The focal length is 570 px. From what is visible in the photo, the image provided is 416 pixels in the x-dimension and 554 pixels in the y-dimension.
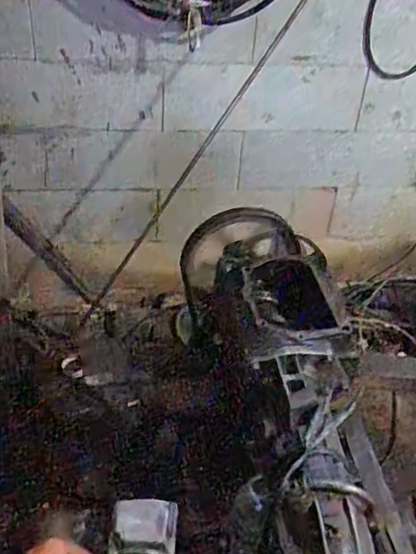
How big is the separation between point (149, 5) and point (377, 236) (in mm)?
1056

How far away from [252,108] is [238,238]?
0.632m

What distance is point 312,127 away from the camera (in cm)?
163.0

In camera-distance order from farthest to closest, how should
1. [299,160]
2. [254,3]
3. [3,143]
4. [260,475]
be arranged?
[299,160] > [3,143] > [254,3] > [260,475]

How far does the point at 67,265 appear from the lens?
5.776 ft

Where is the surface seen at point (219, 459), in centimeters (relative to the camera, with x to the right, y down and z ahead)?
(1.7, 26.2, 82.3)

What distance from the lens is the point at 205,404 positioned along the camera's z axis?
0.916 metres

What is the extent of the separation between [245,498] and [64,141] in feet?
3.734

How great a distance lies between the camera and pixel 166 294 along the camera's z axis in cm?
188.2

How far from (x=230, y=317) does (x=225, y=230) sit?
0.515ft

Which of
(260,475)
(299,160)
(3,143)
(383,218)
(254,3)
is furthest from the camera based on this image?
(383,218)

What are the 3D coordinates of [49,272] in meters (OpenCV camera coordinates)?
(-0.489, -0.013, 1.749)

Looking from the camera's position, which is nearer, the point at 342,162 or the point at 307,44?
the point at 307,44

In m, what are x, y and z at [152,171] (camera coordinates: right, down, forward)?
(-0.165, -0.314, 1.678)

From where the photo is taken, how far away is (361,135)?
1682 millimetres

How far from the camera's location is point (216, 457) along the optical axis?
2.718 feet

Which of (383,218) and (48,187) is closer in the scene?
(48,187)

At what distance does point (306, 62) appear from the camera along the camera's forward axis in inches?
57.79

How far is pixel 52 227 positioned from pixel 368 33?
3.471 ft

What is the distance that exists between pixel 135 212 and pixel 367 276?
0.848 m

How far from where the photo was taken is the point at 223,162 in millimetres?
1630

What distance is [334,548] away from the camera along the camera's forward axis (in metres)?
0.644

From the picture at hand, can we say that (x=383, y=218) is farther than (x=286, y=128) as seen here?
Yes
